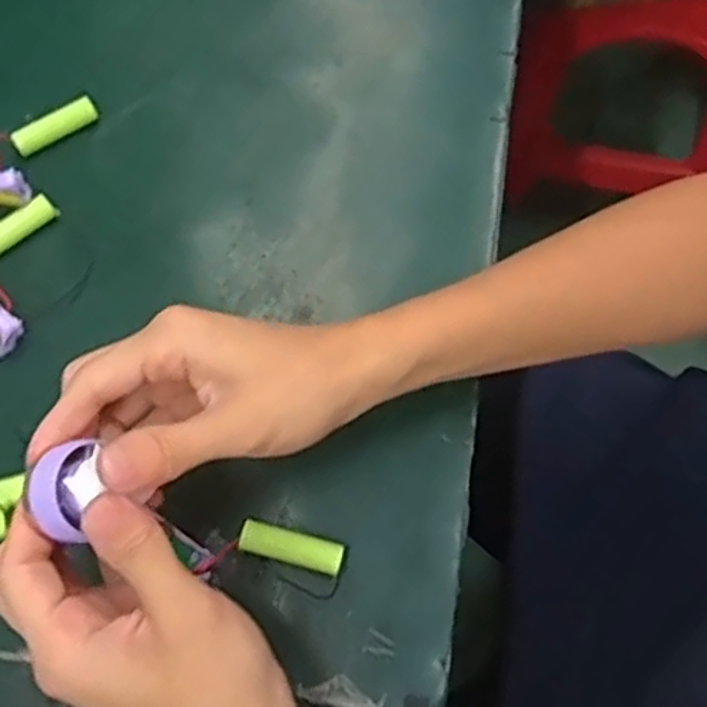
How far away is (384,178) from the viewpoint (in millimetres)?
485

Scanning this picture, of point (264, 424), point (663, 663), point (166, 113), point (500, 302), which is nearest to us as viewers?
point (264, 424)

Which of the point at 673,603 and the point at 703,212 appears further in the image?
the point at 673,603

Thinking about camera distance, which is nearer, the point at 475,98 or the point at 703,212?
the point at 703,212

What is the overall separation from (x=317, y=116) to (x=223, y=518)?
0.24 m

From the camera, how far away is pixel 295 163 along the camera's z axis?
484mm

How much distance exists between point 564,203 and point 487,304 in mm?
821

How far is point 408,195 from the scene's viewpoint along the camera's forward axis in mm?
485

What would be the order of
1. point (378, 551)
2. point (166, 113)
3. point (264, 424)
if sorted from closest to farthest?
point (264, 424) → point (378, 551) → point (166, 113)

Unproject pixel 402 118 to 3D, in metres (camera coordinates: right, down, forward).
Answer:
(0.030, -0.142, 0.491)

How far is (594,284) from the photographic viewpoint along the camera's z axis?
382 millimetres

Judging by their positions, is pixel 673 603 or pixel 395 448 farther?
pixel 673 603

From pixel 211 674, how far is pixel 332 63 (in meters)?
0.35

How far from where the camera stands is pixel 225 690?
31.4 cm

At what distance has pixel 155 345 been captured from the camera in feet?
1.11

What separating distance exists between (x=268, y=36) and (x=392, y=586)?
1.082 feet

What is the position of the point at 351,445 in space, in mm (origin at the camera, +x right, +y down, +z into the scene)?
(-1, 48, 444)

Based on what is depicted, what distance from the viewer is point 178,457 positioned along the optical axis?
12.95 inches

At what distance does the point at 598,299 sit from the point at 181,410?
200 millimetres

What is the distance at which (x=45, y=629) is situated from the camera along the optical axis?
1.040 feet

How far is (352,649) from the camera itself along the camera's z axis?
15.90 inches

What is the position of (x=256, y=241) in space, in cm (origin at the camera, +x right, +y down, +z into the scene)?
(-5.5, -6.4, 47.1)

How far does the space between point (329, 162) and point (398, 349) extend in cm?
16.7
